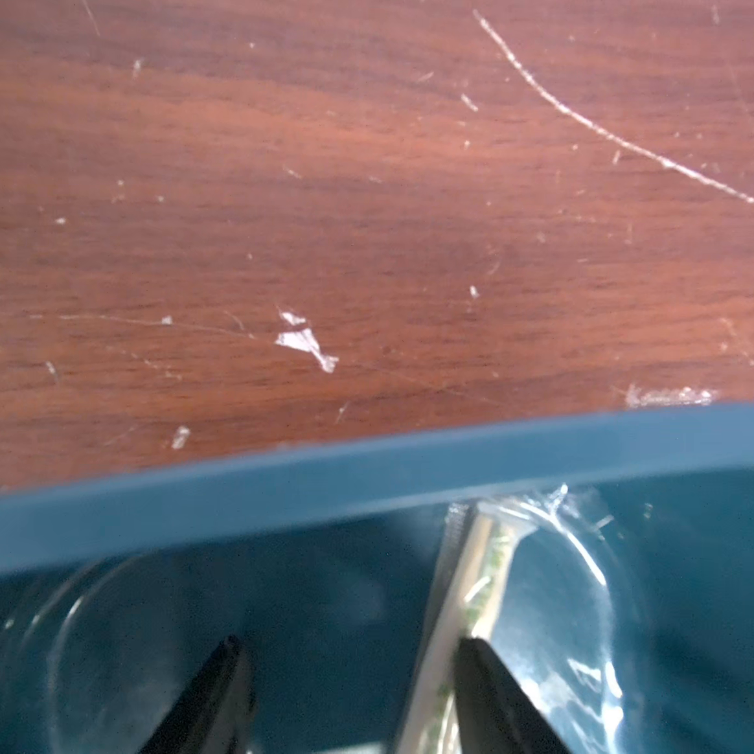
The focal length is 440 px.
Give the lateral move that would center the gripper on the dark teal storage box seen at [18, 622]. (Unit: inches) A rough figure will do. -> I'd say 3 in to the left.
